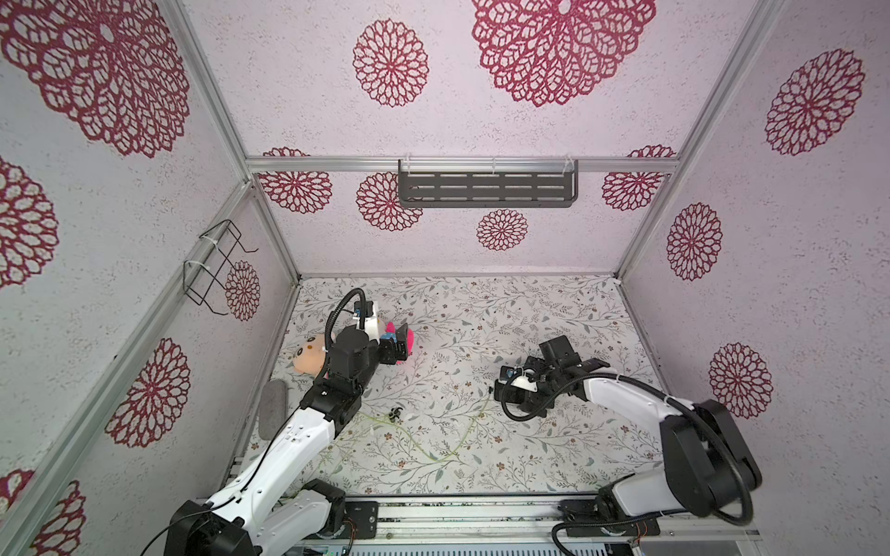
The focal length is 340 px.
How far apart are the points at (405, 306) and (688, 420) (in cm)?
84.2
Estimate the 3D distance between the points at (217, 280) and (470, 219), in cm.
72.1
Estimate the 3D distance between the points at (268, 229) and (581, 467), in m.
1.112
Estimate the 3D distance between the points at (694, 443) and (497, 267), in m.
0.894
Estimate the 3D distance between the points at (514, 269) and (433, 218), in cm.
36.9
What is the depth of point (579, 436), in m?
0.875
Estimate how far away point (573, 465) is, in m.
0.833
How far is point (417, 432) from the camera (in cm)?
88.3
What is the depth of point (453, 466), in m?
0.831
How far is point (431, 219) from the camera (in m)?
1.109
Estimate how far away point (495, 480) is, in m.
0.808
